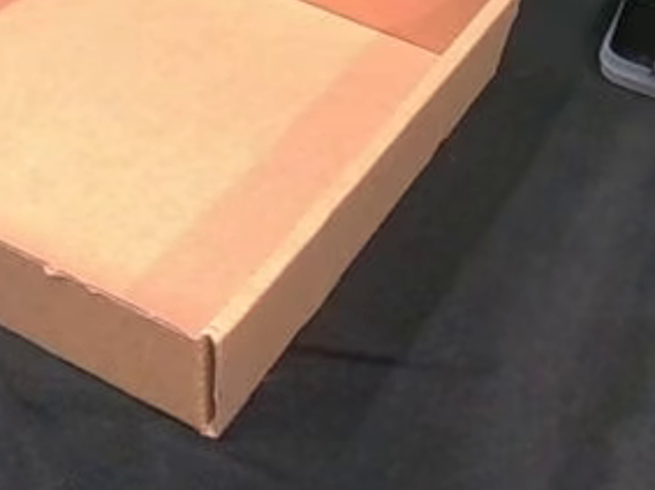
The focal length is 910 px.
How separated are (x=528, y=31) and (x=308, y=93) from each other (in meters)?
0.109

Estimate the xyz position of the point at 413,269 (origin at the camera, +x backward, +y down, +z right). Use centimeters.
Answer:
(-28.4, 0.8, 2.6)

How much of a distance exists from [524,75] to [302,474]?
202 millimetres

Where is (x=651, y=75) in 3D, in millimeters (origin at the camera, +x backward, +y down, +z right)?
(-356, -64, 124)

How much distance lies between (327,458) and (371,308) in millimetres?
54

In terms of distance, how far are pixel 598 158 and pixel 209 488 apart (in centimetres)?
19.1

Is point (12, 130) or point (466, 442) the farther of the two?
point (12, 130)

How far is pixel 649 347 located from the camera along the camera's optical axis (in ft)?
0.889

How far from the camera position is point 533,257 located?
29.3 centimetres

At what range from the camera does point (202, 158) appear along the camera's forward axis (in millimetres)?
305

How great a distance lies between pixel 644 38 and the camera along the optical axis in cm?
35.1

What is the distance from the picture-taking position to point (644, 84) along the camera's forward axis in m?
0.360

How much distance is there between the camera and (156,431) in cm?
23.2

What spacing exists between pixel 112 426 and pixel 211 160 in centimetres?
10.6

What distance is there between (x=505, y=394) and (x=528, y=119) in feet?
0.425

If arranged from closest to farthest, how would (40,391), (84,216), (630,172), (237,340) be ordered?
(237,340) → (40,391) → (84,216) → (630,172)

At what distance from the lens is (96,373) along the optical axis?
9.48 inches

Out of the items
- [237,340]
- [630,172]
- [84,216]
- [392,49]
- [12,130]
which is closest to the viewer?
[237,340]

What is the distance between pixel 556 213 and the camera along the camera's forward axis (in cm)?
30.9

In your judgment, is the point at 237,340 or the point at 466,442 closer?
the point at 237,340

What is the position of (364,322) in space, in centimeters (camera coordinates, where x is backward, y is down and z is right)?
(-26.6, 2.3, 1.1)

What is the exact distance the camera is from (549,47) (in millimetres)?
380

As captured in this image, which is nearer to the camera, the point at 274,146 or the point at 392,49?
the point at 274,146
